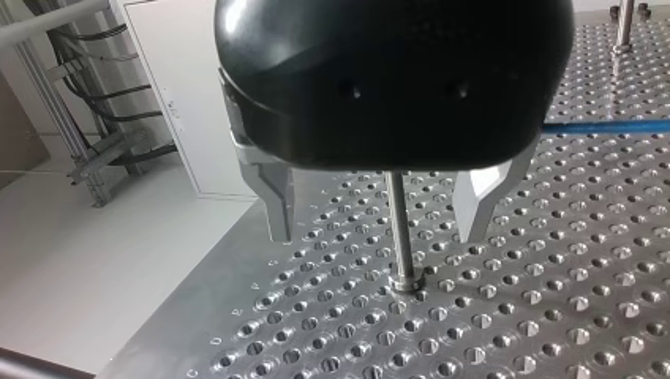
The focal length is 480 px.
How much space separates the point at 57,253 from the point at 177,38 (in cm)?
86.3

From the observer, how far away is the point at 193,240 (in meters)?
1.585

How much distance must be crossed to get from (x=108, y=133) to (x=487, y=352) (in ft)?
6.775

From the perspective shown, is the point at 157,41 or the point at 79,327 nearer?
the point at 79,327

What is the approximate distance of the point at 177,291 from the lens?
11.06 inches

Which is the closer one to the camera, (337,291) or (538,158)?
(337,291)

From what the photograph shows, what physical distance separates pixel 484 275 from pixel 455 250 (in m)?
0.025

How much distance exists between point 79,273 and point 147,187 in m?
0.517

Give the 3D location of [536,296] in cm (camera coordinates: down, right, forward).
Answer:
(4.6, 9.5, 23.2)

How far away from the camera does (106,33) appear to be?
179.1cm

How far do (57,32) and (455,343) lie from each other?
1985 millimetres

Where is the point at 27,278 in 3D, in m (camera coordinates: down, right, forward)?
(0.258, -1.021, 1.581)

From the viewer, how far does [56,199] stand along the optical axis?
2032mm

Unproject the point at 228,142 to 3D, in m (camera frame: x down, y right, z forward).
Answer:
(-0.193, -0.373, 1.618)

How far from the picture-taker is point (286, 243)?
0.301 m

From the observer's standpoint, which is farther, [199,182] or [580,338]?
[199,182]

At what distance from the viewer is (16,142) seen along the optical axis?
2279mm

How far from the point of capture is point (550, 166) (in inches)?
12.70

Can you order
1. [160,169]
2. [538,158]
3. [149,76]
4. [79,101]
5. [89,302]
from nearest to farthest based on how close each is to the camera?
[538,158]
[89,302]
[149,76]
[79,101]
[160,169]

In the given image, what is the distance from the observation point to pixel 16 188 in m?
2.204

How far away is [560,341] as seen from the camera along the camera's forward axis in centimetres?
20.6

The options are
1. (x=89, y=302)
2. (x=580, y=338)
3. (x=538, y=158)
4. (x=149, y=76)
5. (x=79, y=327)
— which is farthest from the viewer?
(x=149, y=76)

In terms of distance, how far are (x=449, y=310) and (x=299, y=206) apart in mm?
142
